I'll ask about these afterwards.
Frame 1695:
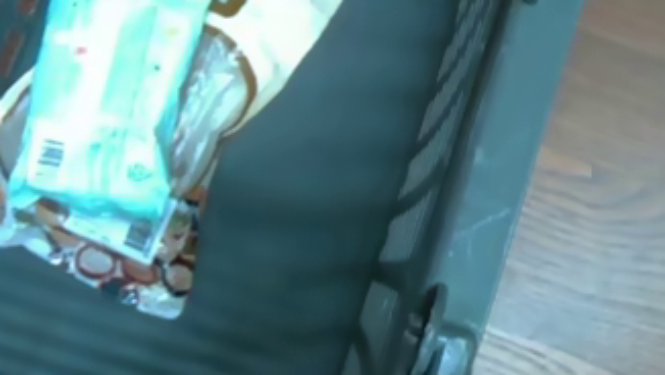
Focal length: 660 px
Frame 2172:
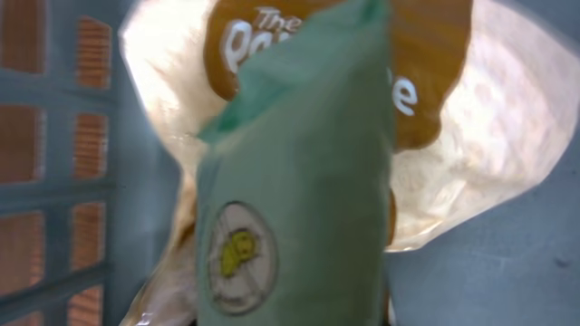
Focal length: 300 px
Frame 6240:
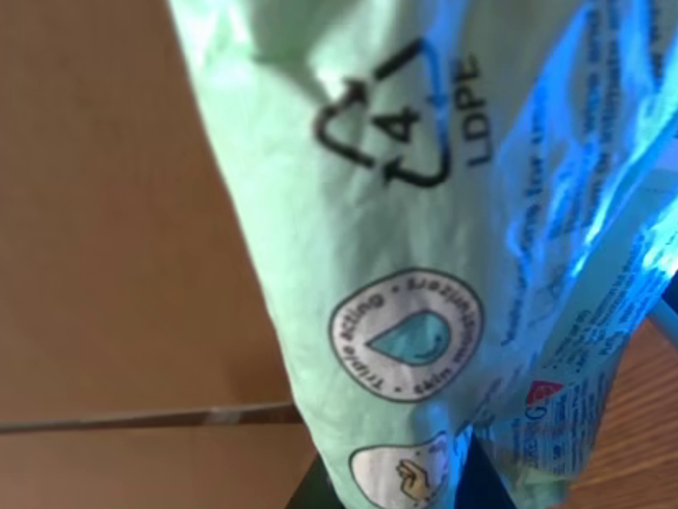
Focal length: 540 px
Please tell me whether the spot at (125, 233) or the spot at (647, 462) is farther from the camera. The spot at (125, 233).
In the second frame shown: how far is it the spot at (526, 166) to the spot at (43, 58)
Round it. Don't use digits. Seventeen centimetres.
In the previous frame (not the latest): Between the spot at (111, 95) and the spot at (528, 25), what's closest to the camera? The spot at (528, 25).
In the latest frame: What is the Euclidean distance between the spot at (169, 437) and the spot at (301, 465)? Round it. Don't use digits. Nineteen centimetres.
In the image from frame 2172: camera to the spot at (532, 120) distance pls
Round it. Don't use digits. Nine centimetres.
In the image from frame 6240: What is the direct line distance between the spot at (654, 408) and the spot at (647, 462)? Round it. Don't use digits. Two centimetres.
